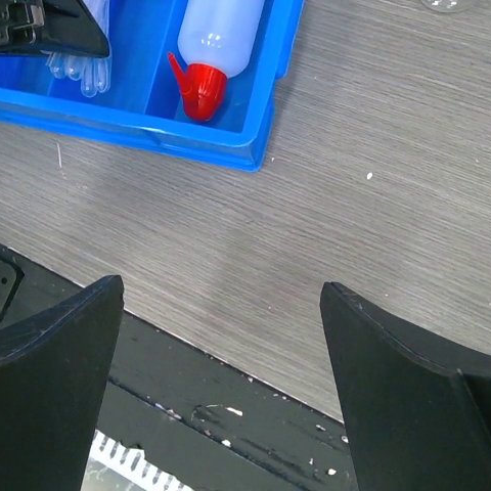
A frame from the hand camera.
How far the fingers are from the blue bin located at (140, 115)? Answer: 17.1 centimeters
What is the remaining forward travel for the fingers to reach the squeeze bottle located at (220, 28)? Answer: 23.2 centimeters
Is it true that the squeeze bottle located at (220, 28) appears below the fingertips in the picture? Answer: no
